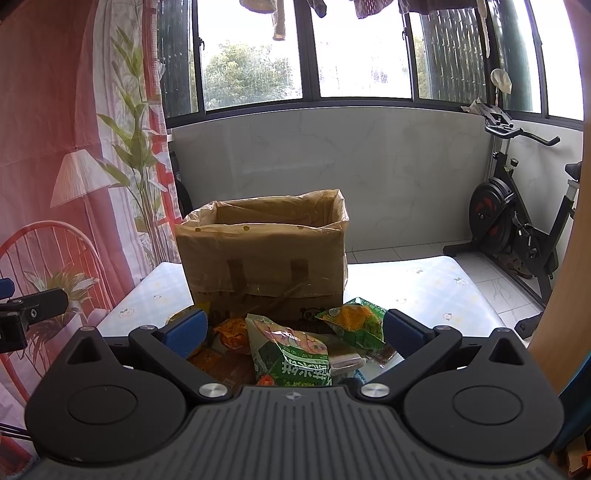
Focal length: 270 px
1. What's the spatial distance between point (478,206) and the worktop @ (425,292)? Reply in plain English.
A straight line from point (478,206) to the worktop @ (425,292) would be 1387 millimetres long.
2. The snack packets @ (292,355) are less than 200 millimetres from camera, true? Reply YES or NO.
NO
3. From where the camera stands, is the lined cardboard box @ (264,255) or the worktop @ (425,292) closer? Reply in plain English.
Looking at the lined cardboard box @ (264,255) and the worktop @ (425,292), the camera sits closer to the lined cardboard box.
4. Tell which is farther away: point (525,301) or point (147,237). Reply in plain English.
In this photo, of point (525,301) and point (147,237), the more distant one is point (525,301).
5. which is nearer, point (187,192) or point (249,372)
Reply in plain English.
Looking at point (187,192) and point (249,372), the camera sits closer to point (249,372).
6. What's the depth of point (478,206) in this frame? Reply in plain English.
The photo places point (478,206) at a depth of 1543 millimetres.
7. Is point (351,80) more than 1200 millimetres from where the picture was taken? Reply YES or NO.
YES
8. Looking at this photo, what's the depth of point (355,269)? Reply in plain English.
By my estimate, point (355,269) is 727 millimetres from the camera.
